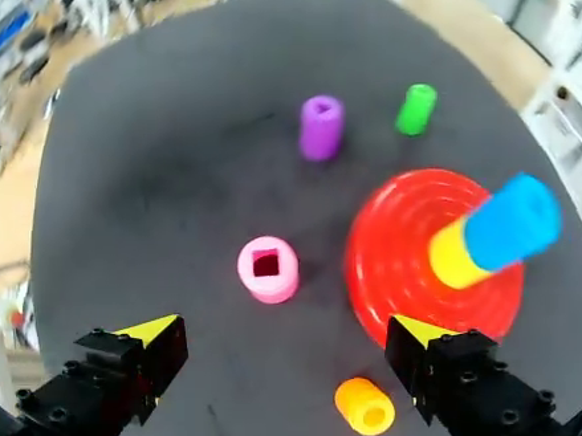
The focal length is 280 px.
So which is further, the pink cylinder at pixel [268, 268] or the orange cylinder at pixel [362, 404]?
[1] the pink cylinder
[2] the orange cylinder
1
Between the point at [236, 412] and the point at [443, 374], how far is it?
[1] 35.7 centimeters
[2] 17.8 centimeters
2
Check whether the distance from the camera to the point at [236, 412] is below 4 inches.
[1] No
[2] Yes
1
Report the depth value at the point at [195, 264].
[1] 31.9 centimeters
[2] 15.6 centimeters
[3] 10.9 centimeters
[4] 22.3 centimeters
4
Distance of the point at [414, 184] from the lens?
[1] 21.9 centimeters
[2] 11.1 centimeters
1
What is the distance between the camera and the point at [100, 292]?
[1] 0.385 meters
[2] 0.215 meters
2
